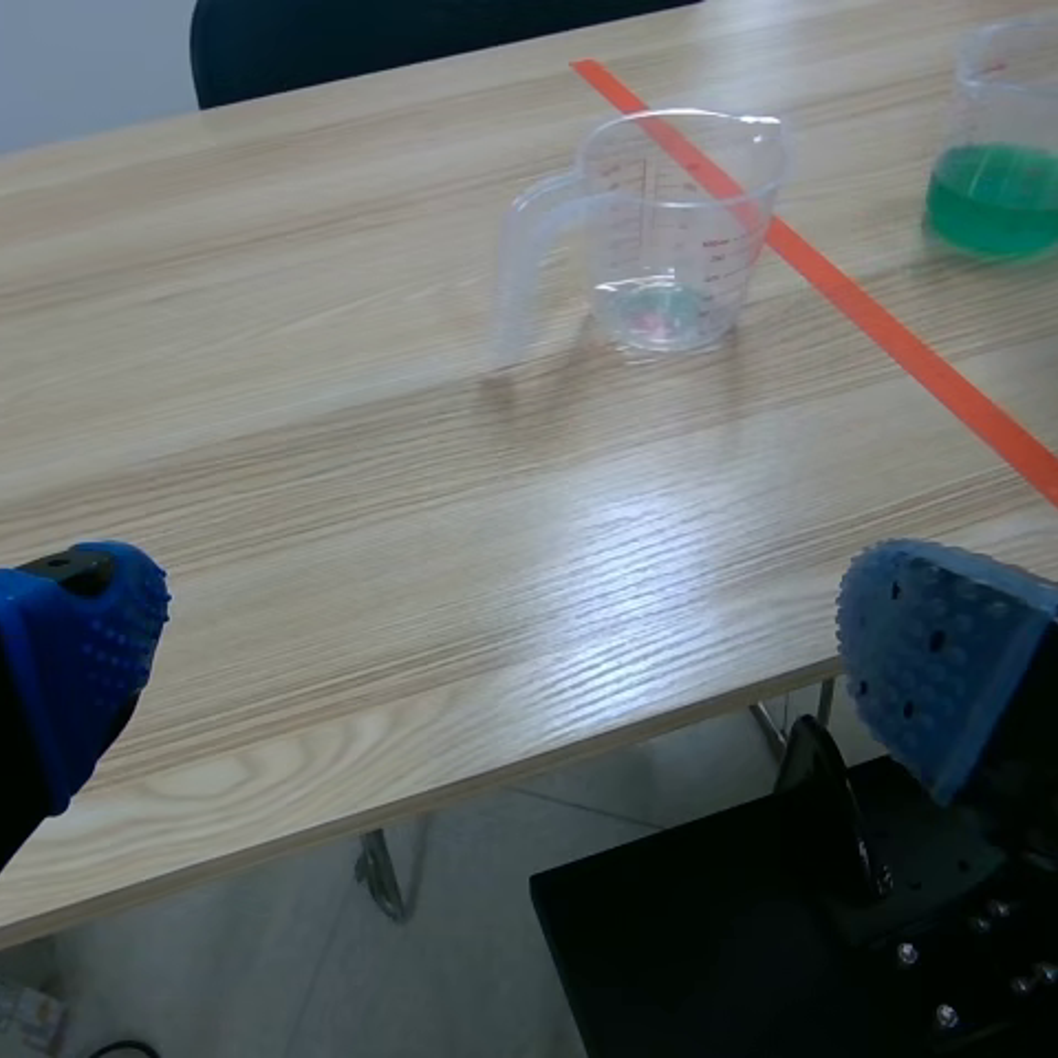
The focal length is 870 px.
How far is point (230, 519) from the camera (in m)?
0.38
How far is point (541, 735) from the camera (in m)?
0.30
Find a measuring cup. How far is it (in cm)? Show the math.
Position in the image: (675, 243)
Edges: (629, 115), (650, 350)
Size in the image = sqrt((650 - 629)**2 + (350 - 115)**2) = 236 px
Real size ~ 11.1 cm
Distance from the camera = focal length * real size / size in the image = 870 * 11.1 / 236 = 40.9 cm
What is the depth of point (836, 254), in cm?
46.7
